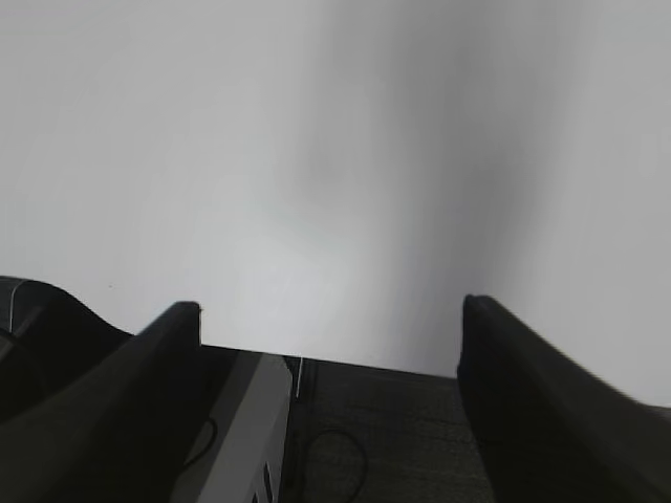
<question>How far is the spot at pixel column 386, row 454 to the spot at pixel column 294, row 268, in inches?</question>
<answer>Roughly 25 inches.</answer>
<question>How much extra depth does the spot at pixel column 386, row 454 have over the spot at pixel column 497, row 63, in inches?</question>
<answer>Roughly 22 inches.</answer>
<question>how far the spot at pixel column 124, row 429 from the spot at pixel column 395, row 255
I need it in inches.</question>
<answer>Roughly 8 inches.</answer>
